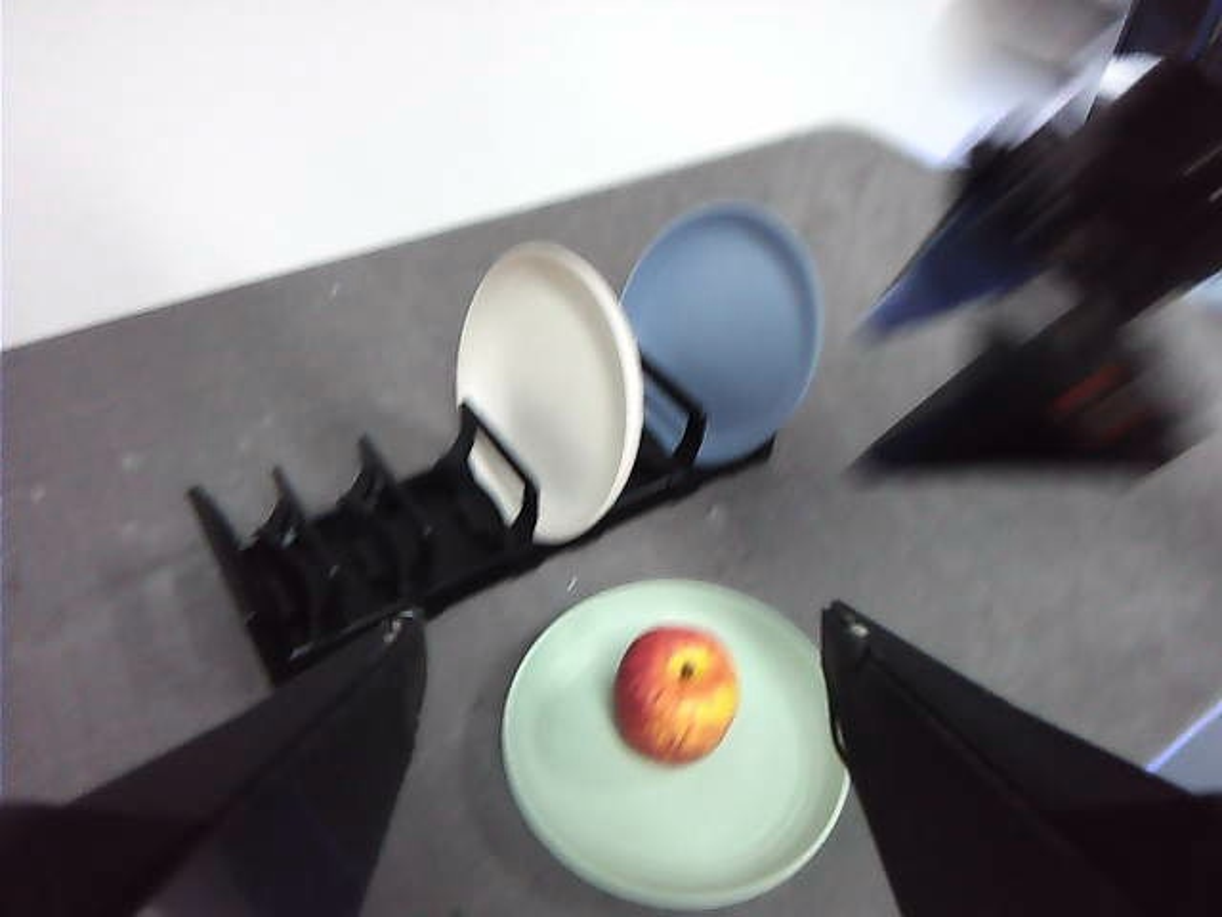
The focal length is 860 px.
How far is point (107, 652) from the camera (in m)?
0.552
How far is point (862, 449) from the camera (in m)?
0.714
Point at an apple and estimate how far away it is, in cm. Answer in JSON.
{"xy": [676, 694], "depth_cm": 48.0}
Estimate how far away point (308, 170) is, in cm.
81.8
